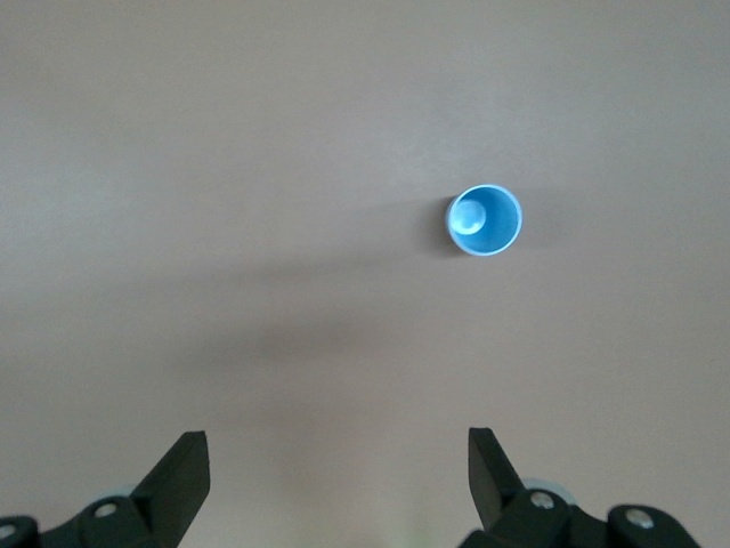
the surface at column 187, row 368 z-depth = 0.643 meters
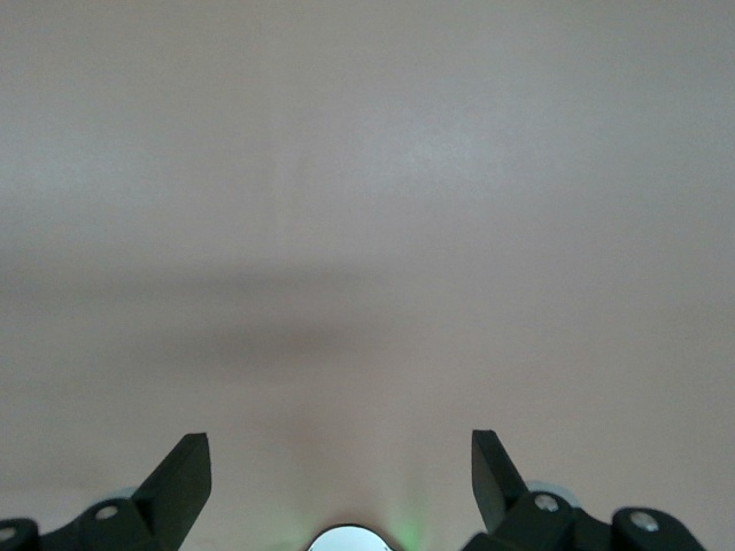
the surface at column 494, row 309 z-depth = 0.684 meters
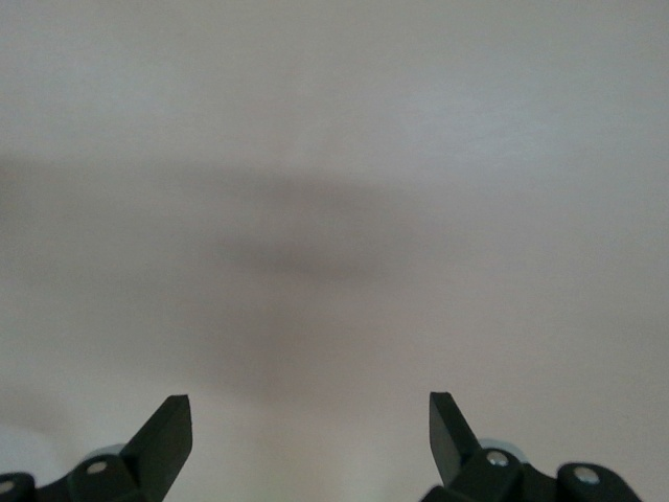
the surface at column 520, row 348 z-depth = 0.506 meters
